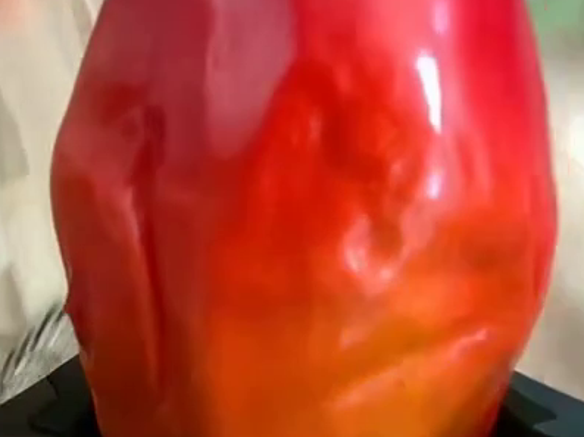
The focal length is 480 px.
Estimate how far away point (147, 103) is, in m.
0.06
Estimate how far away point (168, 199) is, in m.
0.06
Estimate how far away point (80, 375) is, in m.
0.07
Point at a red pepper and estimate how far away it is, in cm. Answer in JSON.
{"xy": [305, 197], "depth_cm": 5.6}
